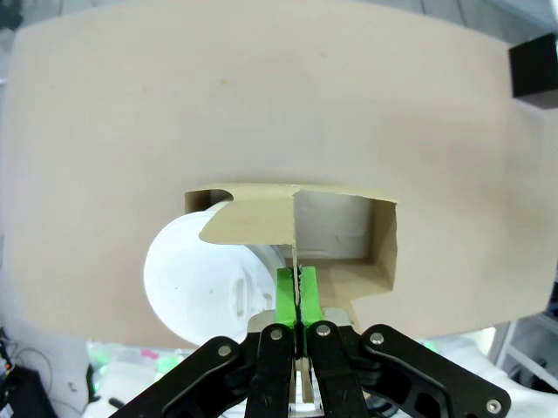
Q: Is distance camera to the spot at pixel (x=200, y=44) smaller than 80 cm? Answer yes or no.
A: yes
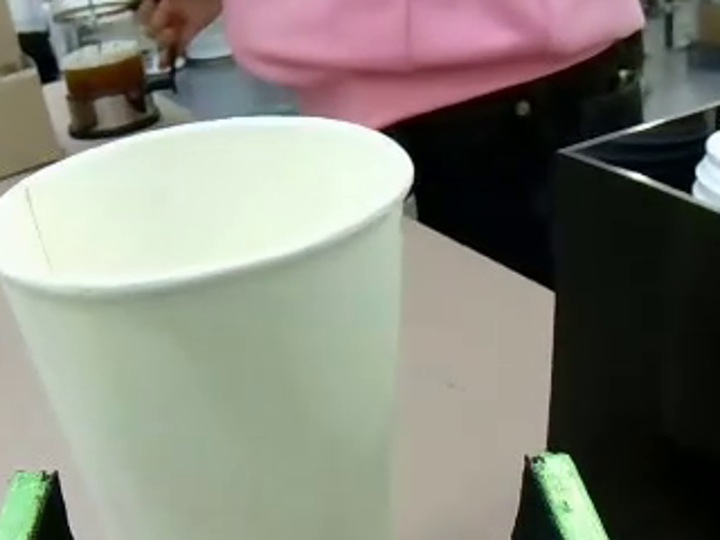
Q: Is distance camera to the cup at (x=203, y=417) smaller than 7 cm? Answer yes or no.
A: no
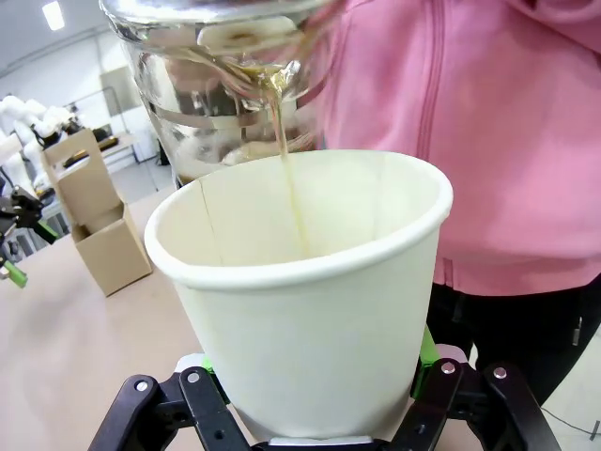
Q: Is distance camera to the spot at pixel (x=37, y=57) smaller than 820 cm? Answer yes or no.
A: yes
